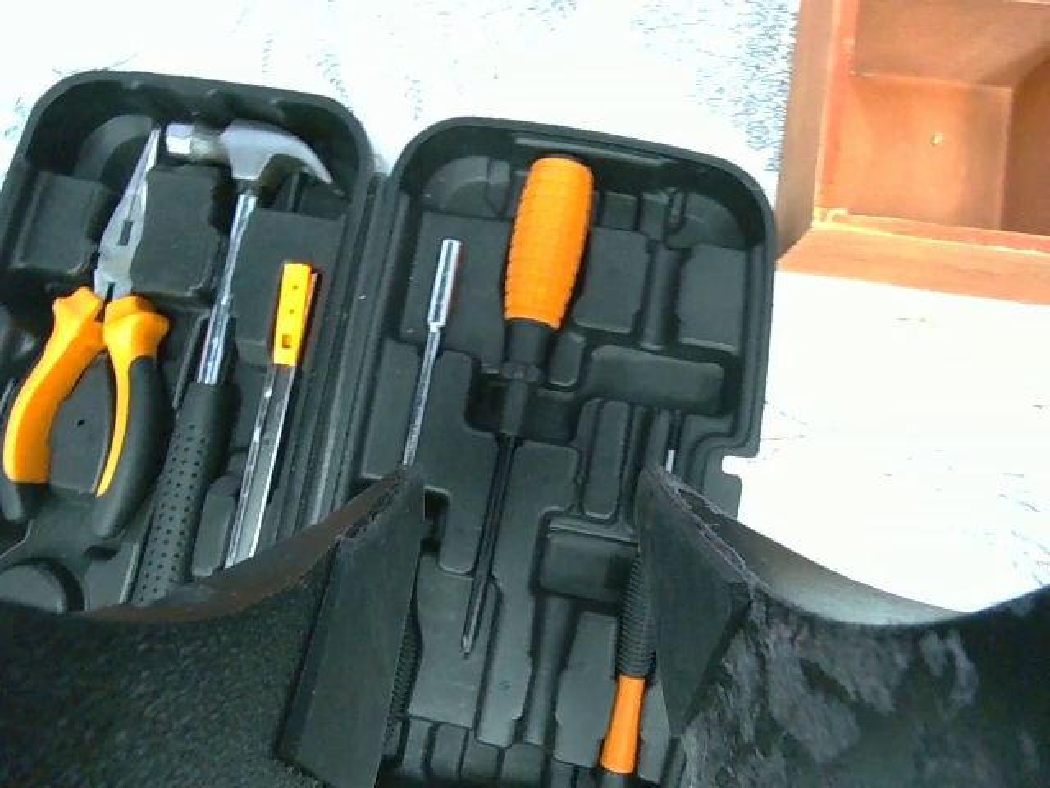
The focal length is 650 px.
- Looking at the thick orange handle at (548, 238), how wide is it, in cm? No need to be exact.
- Best guess: 3 cm.
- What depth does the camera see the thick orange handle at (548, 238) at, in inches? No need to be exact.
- Looks like 9 in.
